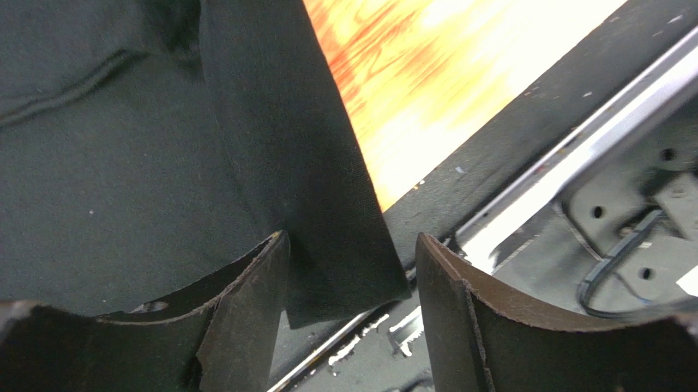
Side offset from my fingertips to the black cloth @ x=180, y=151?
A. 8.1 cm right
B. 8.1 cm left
B
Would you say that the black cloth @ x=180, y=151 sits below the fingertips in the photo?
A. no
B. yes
A
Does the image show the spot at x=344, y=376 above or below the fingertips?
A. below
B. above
A
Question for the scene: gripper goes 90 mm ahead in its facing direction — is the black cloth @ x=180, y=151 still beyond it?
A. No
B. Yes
A
